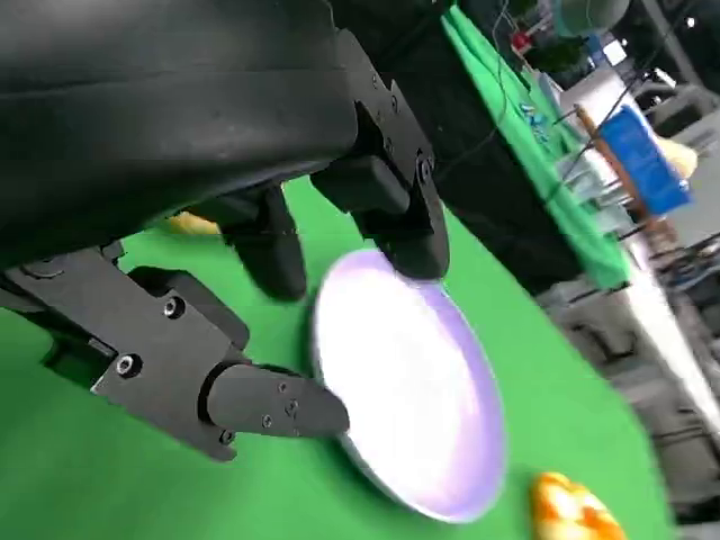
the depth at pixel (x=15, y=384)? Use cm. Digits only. 16.1
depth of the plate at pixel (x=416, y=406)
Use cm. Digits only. 32.6
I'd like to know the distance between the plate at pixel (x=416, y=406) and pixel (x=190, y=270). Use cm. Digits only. 18.6
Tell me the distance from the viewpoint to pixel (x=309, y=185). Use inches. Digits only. 15.0
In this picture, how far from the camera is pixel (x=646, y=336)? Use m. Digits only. 1.007
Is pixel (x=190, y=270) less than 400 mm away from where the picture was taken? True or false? true
